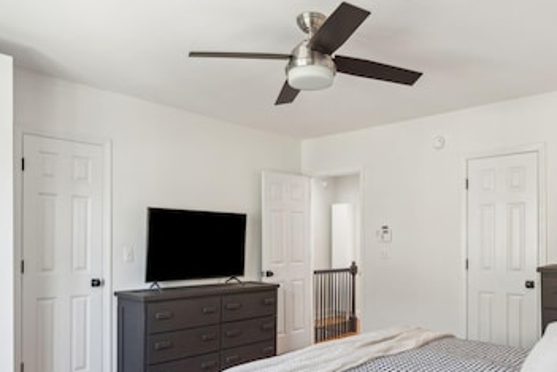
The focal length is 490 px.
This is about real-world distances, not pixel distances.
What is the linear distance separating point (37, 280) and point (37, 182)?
0.72 meters

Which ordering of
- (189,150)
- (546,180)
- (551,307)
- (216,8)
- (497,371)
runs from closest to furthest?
(497,371)
(216,8)
(551,307)
(546,180)
(189,150)

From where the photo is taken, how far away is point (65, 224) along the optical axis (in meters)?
3.81

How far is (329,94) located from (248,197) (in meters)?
1.54

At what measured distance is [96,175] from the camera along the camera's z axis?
4.01m

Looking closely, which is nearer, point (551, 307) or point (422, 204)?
point (551, 307)

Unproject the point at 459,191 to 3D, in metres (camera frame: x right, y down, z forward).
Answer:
(1.64, 0.06, 4.43)

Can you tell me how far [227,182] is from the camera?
4.97m

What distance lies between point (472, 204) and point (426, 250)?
2.00 feet

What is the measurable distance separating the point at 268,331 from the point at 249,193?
56.7 inches

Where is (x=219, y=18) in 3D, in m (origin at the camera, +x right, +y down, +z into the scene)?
(-0.31, -0.88, 2.75)

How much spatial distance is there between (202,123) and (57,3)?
7.28 feet

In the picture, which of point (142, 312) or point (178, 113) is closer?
point (142, 312)

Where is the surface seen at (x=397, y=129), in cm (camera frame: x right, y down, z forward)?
(119, -54, 496)

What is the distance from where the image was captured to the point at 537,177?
3988 mm

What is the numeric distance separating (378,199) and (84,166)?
2.78 meters

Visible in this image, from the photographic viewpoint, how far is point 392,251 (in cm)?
486

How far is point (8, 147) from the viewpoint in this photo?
2.97 metres

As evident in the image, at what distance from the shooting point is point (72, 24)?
2889mm

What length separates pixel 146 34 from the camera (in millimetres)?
2989

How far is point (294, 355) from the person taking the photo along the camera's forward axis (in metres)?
2.39

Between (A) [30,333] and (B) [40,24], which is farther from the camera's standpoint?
(A) [30,333]

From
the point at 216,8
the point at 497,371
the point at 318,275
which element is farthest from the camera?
the point at 318,275
